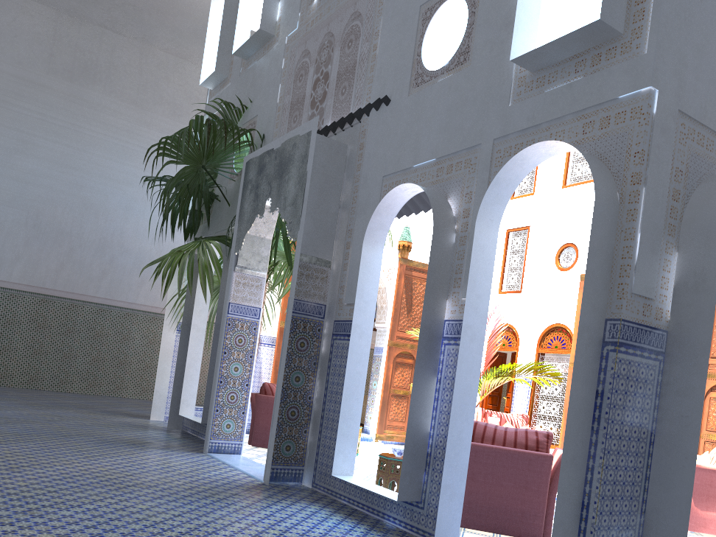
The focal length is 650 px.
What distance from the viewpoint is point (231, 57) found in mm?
7089

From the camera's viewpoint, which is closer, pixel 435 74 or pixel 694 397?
pixel 694 397

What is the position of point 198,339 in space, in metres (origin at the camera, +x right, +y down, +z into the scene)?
(-1.55, 0.69, 6.25)

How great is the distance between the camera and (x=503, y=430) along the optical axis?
3861 mm

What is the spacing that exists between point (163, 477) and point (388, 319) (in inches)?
206

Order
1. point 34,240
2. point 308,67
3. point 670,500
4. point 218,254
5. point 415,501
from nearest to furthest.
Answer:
point 670,500, point 415,501, point 308,67, point 218,254, point 34,240

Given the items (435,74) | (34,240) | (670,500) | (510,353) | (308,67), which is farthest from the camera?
(510,353)

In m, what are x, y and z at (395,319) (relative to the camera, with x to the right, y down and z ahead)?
(0.50, 0.69, 8.69)

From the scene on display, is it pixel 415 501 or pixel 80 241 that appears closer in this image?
pixel 415 501

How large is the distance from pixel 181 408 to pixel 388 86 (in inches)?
143

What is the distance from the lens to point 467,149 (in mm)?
3432

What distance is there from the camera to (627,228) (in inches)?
98.3

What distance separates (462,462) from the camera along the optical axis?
2.89 meters

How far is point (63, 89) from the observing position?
9433mm

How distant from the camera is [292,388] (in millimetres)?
4178

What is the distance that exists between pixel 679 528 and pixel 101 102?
371 inches

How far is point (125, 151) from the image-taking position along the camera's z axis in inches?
386

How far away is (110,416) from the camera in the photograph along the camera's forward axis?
6699mm

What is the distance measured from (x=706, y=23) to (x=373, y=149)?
6.49 ft

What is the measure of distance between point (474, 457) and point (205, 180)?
3.74 m

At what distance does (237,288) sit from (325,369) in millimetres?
1310

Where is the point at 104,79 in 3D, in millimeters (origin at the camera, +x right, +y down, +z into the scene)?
(-3613, -2644, 9739)

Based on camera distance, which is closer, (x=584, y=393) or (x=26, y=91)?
(x=584, y=393)
